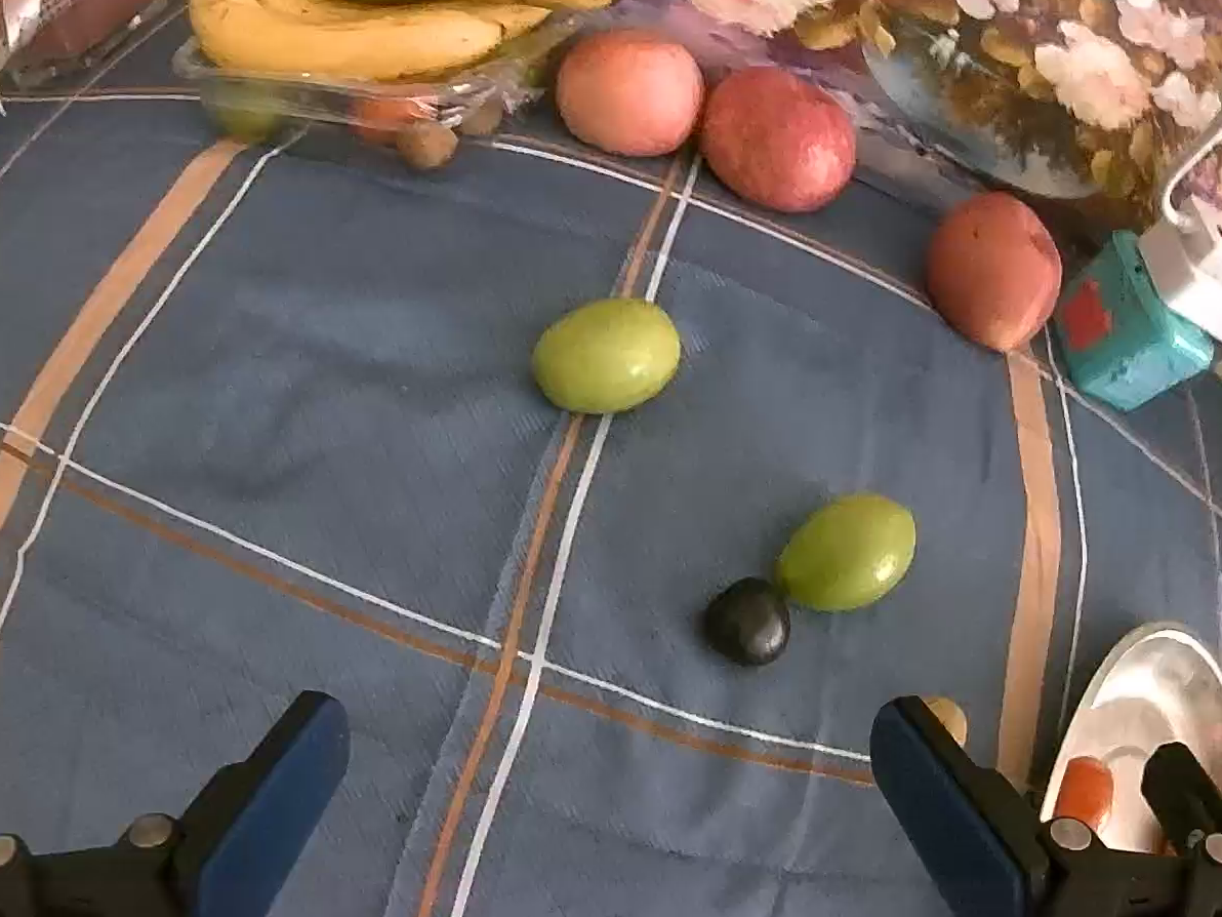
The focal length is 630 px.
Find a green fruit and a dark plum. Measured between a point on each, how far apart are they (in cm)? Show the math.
Green fruit: at (845, 554), depth ~ 19.5 cm
Dark plum: at (745, 623), depth ~ 19.4 cm
Gap in the image plane ~ 4.0 cm
Depth gap = 19.5 - 19.4 = 0.1 cm
Total distance = sqrt(gap in the image plane**2 + depth gap**2) = sqrt(4.0**2 + 0.1**2) = 4.0 cm
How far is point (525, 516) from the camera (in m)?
0.210
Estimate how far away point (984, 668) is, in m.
0.221
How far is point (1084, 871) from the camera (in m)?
0.054
